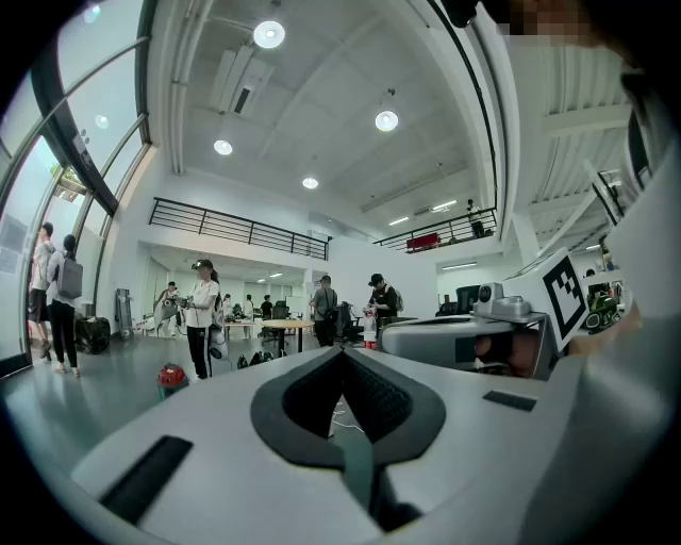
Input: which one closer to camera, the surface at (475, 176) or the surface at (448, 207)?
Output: surface at (475, 176)
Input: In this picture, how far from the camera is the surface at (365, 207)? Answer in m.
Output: 7.13
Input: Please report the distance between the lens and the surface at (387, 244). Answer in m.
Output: 6.73
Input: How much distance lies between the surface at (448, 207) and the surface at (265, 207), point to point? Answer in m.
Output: 8.01
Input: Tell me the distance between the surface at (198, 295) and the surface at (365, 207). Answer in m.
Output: 7.06
